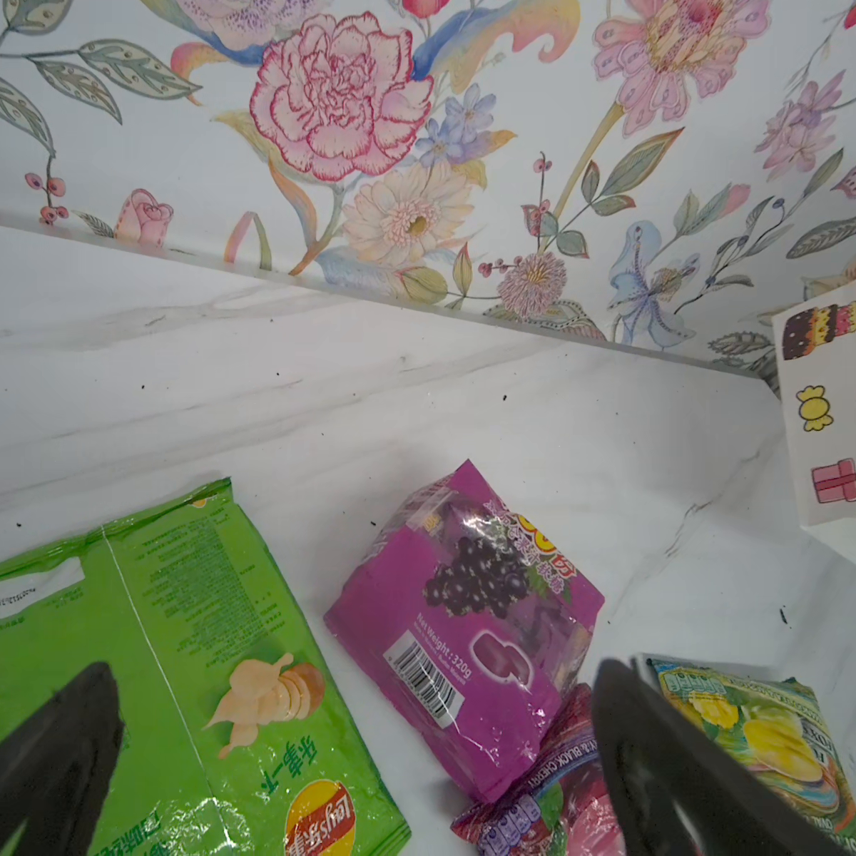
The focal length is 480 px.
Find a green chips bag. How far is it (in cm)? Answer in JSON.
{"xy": [246, 771], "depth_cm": 24.4}
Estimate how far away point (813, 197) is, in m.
0.551
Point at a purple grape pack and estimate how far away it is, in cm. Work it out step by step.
Position in the image: (465, 610)
Edges: (395, 706), (554, 547)
Size in pixels = sqrt((554 - 395)**2 + (706 - 547)**2) = 225 px
Real size ~ 14.0 cm
Distance = focal length * real size / size in pixels = 480 * 14.0 / 225 = 29.9 cm
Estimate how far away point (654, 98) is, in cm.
45.5
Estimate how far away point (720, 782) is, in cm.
6.4
